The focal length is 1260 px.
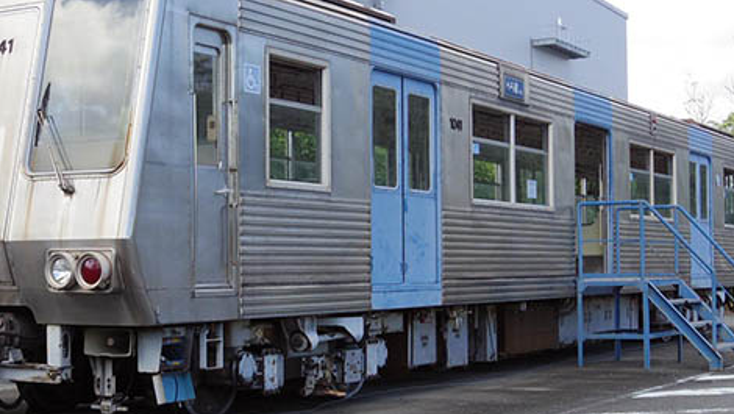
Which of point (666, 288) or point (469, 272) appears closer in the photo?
point (469, 272)

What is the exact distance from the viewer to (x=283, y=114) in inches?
376

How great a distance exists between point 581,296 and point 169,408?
639cm

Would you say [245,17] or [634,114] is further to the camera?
[634,114]

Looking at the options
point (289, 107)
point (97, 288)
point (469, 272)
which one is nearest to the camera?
point (97, 288)

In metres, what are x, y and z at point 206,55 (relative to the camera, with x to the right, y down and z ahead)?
(-1.12, -1.06, 8.75)

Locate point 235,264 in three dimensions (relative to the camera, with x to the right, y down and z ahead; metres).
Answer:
(-0.93, 0.41, 8.84)

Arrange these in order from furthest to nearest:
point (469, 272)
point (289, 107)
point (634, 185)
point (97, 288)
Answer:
point (634, 185)
point (469, 272)
point (289, 107)
point (97, 288)

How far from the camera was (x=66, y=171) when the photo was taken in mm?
8185

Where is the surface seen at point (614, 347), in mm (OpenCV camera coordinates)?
(3388, 1922, 17592)

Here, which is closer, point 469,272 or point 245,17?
point 245,17

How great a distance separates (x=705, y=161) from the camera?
19066mm

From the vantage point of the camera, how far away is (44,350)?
878cm

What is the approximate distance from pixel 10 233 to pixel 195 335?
4.79ft

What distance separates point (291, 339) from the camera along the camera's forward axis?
9.80m

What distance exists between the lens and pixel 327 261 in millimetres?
9957

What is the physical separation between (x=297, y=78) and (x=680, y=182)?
9.52m

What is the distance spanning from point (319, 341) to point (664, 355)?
7660 mm

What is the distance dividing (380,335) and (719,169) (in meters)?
10.0

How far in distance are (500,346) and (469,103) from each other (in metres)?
2.93

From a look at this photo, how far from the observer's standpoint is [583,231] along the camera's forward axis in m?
15.1

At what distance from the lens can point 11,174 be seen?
8406 mm

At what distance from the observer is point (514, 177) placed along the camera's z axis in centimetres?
1337
